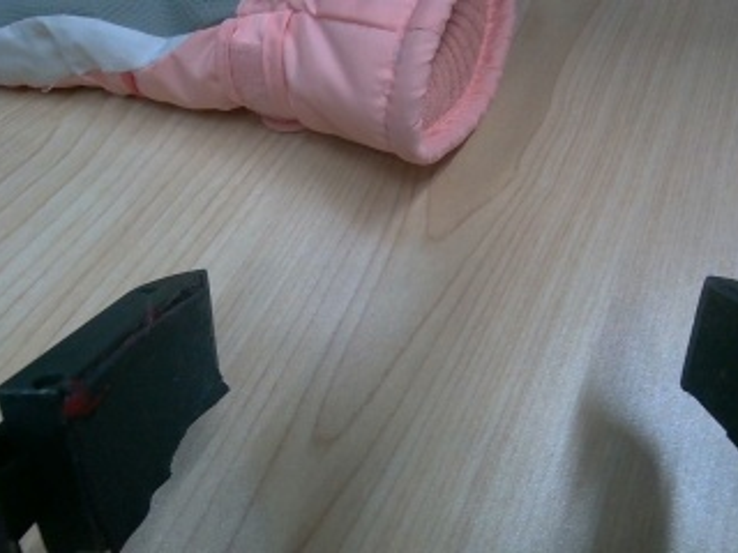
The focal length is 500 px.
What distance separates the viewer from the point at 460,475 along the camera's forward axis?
0.101 meters

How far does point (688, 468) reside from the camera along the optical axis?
0.318 ft

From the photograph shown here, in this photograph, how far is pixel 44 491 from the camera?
0.200 feet

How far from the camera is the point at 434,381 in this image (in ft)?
0.367

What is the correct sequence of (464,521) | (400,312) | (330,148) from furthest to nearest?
(330,148), (400,312), (464,521)

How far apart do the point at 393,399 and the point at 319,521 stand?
0.094ft

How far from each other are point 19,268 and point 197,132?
63 mm

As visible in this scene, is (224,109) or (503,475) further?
(224,109)

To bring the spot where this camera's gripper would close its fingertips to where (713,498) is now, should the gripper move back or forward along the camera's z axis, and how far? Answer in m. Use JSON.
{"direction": "back", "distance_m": 0.019}

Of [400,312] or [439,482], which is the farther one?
[400,312]

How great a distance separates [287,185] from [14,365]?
81 mm

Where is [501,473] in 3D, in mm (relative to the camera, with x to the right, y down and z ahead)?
(27, 40, 100)

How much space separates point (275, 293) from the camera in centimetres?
12.8

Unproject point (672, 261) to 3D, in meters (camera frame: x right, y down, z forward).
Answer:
(0.077, -0.004, 0.122)

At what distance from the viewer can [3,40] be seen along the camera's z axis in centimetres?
16.5

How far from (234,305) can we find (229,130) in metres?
0.065

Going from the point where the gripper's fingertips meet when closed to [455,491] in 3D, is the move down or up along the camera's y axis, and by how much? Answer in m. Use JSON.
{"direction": "down", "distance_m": 0.036}

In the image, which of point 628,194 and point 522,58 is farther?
point 522,58

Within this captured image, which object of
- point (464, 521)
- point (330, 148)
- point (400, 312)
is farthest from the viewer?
point (330, 148)

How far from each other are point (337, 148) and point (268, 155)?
2.1cm

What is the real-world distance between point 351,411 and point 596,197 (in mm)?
88

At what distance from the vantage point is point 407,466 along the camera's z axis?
4.06 inches

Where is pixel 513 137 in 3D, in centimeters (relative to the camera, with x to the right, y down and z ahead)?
(4.4, -4.2, 14.9)

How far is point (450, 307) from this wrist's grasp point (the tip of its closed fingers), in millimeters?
9

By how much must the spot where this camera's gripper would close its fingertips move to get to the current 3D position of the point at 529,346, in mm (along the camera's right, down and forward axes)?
(20, 9, 1)

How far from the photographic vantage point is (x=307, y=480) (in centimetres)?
10.4

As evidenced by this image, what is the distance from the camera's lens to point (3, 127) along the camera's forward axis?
172 mm
